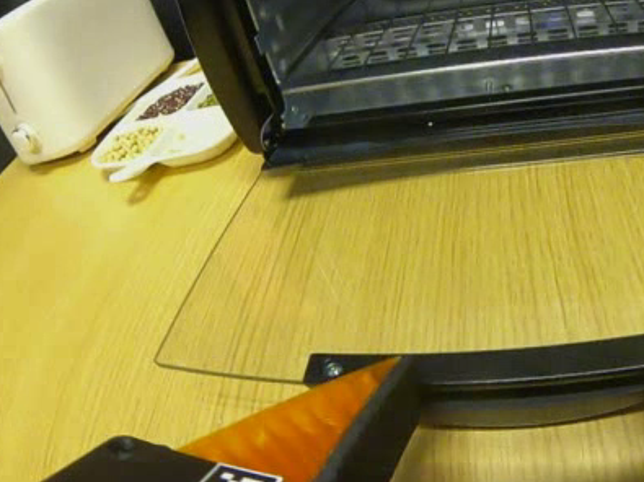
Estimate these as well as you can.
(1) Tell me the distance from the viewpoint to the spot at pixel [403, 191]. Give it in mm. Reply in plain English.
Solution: Estimated at 278 millimetres.
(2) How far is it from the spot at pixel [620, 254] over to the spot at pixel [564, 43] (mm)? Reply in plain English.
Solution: Roughly 141 millimetres in a straight line.
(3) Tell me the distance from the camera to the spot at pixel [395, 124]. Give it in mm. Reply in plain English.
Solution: It's 275 millimetres away.
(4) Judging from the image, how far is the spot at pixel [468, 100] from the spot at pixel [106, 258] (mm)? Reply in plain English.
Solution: It's about 260 millimetres.
